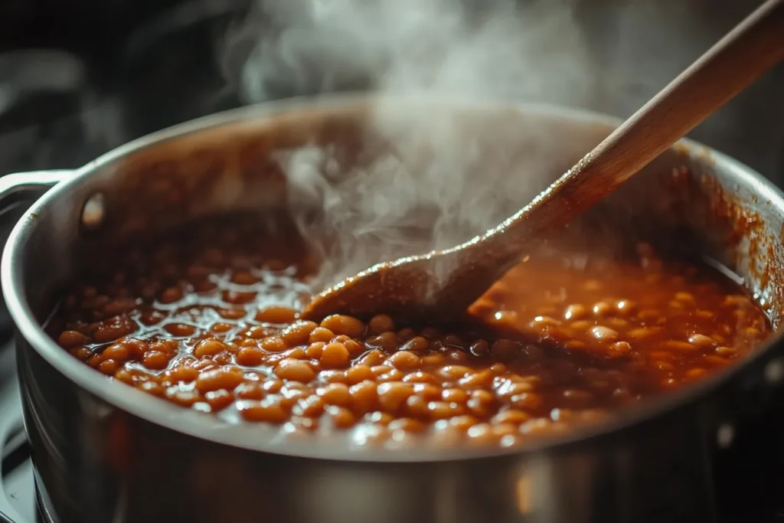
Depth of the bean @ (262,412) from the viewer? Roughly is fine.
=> Around 31 centimetres.
